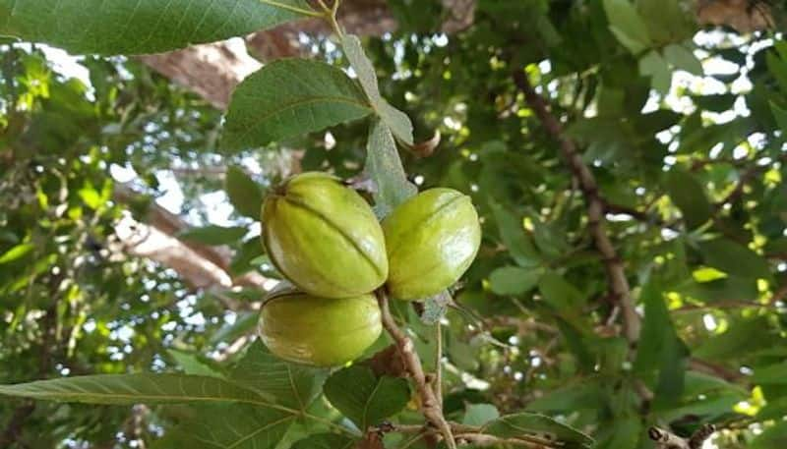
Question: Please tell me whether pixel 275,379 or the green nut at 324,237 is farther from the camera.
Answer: Pixel 275,379

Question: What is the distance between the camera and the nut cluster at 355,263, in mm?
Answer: 401 mm

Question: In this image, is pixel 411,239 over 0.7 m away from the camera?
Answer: No

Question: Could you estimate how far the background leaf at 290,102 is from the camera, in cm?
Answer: 44.5 cm

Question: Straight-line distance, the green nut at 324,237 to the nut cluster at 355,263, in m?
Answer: 0.012 m

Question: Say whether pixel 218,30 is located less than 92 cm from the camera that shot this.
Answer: Yes

